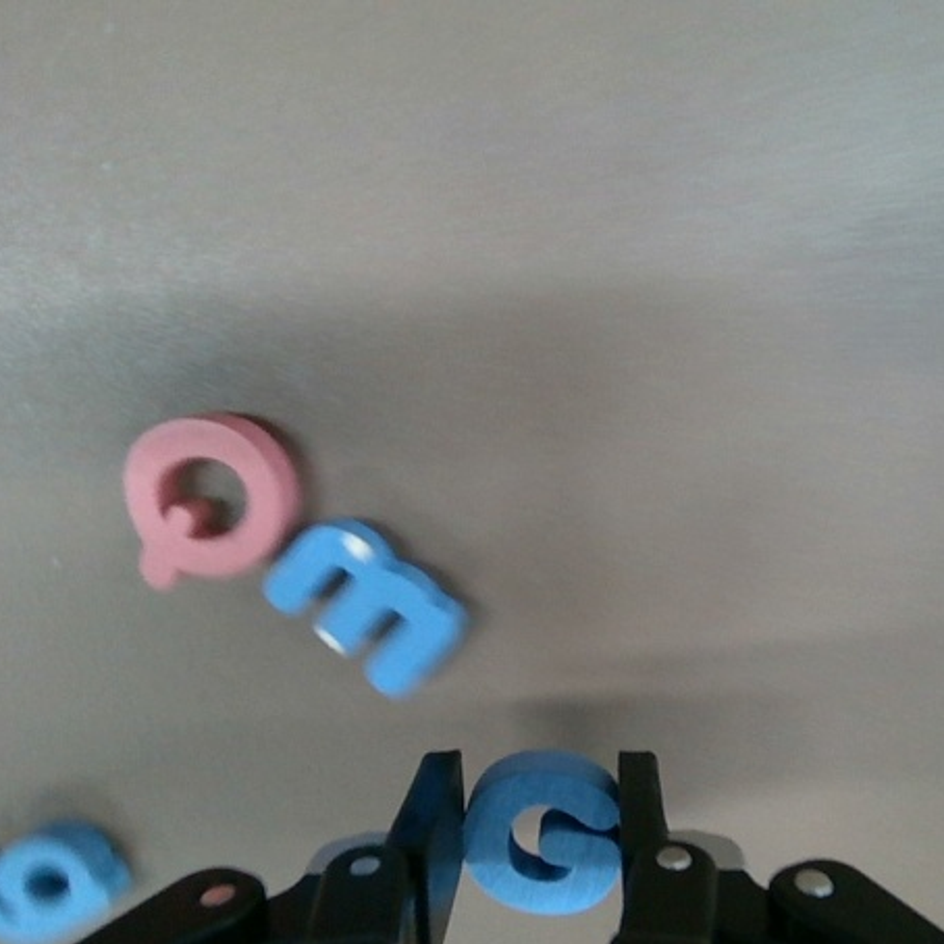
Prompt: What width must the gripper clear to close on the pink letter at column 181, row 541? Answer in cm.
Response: 3.4 centimeters

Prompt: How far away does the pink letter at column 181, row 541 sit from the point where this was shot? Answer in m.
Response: 0.162 meters

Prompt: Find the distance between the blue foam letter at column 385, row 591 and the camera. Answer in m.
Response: 0.164 meters

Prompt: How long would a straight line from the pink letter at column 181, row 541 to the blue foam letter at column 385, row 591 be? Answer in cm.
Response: 4.2 centimeters

